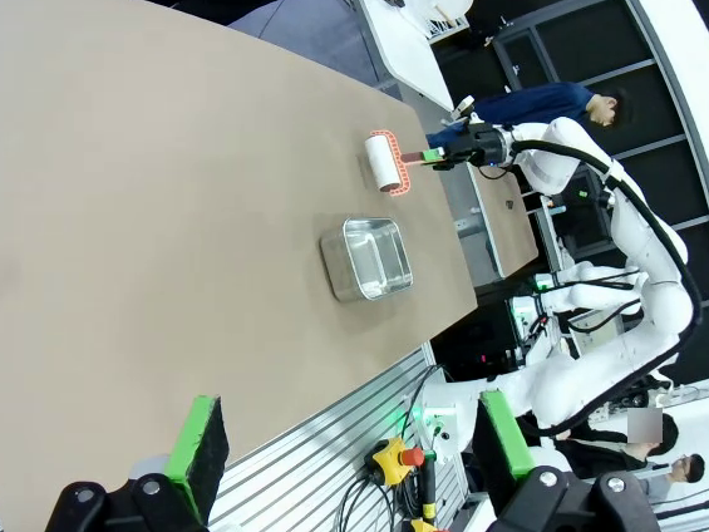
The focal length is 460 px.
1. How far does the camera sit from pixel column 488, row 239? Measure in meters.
2.04
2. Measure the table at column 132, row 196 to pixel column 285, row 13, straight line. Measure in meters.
2.46
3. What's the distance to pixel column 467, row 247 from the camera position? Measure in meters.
2.15
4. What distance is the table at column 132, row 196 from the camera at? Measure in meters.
0.43
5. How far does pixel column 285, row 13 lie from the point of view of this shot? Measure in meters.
2.42
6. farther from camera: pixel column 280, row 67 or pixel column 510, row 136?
pixel column 510, row 136
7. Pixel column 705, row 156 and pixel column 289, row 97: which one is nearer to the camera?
pixel column 289, row 97
